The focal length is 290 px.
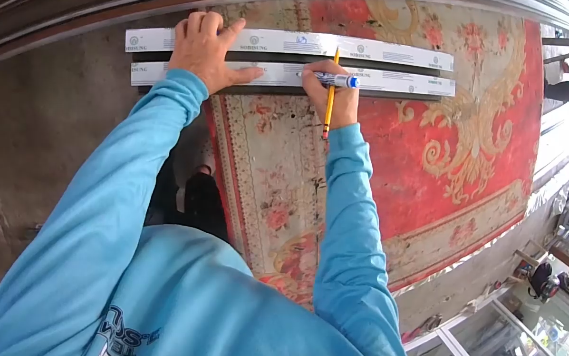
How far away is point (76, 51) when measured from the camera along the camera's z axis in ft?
3.020

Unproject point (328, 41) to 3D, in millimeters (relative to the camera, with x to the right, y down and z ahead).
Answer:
(84, -234, 472)

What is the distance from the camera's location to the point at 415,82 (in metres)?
0.537

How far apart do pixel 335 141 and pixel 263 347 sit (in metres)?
0.307

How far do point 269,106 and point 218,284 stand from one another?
0.332m

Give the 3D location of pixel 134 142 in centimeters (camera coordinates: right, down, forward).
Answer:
(-17.1, -3.7, 30.0)

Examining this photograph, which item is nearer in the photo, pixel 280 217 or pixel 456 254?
pixel 280 217

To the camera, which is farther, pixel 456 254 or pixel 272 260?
pixel 456 254

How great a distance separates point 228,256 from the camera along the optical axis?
0.526 meters

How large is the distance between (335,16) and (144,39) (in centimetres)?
37.2

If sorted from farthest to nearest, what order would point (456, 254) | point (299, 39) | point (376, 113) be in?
point (456, 254), point (376, 113), point (299, 39)

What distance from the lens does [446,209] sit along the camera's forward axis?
76.9 centimetres

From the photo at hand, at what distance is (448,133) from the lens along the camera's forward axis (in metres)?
0.681

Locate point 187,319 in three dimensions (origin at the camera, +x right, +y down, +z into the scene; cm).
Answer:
(-9.4, 15.4, 27.3)

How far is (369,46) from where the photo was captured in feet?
1.618

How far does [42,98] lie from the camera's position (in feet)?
3.115

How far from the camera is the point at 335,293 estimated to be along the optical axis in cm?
41.4

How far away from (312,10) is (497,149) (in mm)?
745

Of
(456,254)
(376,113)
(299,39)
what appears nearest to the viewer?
(299,39)

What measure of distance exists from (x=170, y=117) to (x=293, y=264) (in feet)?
1.547

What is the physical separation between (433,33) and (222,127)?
0.547 m

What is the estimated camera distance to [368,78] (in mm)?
513
